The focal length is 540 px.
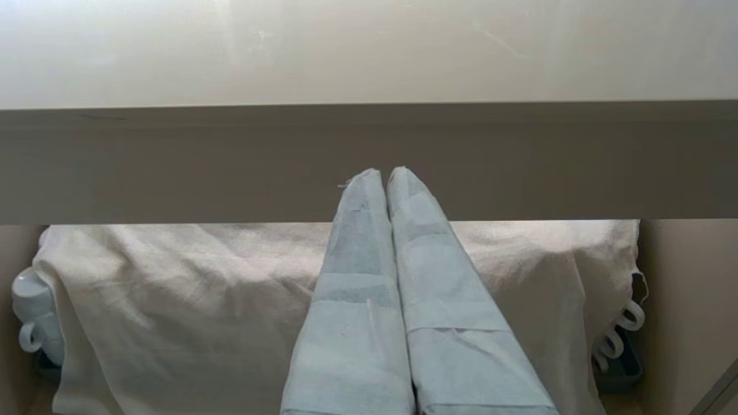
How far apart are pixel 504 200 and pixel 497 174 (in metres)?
0.025

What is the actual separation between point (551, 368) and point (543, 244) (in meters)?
0.148

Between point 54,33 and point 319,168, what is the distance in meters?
0.235

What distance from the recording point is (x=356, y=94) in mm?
328

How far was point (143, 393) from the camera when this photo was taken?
0.672 metres

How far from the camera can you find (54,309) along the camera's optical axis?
2.057 feet

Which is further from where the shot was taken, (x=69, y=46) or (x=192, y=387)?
(x=192, y=387)

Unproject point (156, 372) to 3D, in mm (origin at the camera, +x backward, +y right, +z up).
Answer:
(-667, -268, -208)

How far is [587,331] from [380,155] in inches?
16.88

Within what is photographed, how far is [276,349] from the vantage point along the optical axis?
2.134 feet

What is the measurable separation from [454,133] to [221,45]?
176mm

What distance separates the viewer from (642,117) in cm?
33.4

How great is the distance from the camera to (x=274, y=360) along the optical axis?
655 millimetres

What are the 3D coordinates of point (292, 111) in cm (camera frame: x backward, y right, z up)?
(-32.3, -4.6, 5.7)

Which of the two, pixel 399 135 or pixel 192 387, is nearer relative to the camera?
pixel 399 135

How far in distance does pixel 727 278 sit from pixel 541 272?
0.562 ft

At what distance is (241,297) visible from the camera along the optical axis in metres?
0.631

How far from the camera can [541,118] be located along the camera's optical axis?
0.332 m

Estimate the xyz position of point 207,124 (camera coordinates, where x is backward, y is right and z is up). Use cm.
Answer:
(-32.7, -9.8, 5.0)

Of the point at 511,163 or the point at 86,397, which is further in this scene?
the point at 86,397

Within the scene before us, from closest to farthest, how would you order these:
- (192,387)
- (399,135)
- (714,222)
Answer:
(399,135) < (714,222) < (192,387)

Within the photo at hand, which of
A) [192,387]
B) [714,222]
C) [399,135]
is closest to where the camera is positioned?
[399,135]

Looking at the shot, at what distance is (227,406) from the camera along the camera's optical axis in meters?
0.675
